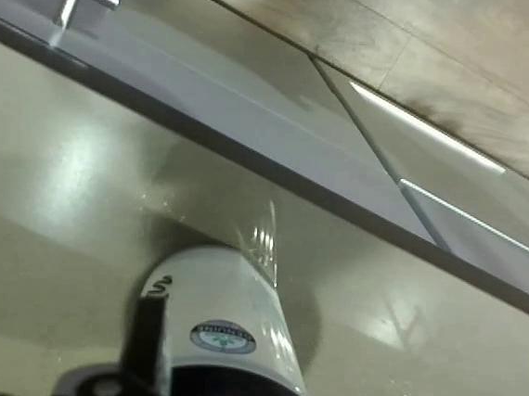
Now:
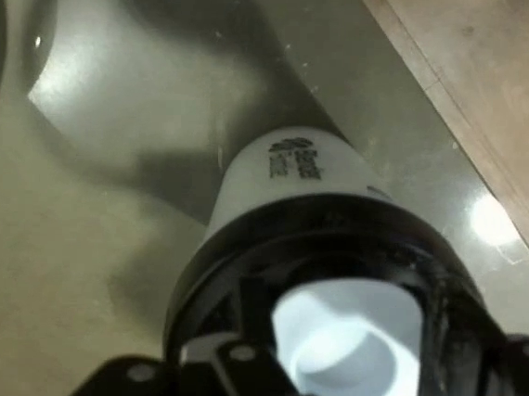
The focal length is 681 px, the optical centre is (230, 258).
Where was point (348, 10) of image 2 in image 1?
[180, 156]
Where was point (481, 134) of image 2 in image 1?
[474, 66]
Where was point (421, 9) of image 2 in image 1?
out of view
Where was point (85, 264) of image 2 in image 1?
out of view
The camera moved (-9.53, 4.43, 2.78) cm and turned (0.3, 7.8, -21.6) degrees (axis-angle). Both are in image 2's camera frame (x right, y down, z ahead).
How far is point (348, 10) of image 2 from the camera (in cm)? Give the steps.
In image 1: (180, 156)
Lens distortion: small
With the camera's turn undone = (180, 156) rotated by (-0.3, -7.8, 21.6) degrees = (129, 129)
Shift in x = 129 - 348 = -219 px
Pixels from centre = 129 - 230 = -101 px
Depth = (focal length * move right - pixels from centre * move ahead) / shift = (681 * (-9.53) - (-101) * 2.78) / (-219) = (-6489.93 - (-280.78)) / (-219) = -6209.15 / (-219) = 28.4 cm
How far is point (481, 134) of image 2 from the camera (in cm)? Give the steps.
In image 1: (474, 66)
Lens distortion: small
With the camera's turn undone = (474, 66) rotated by (-0.3, -7.8, 21.6) degrees = (425, 160)
Shift in x = 425 - 481 = -56 px
Pixels from centre = 425 - 230 = 195 px
Depth = (focal length * move right - pixels from centre * move ahead) / shift = (681 * (-9.53) - 195 * 2.78) / (-56) = (-6489.93 - 542.1) / (-56) = -7032.03 / (-56) = 125.6 cm
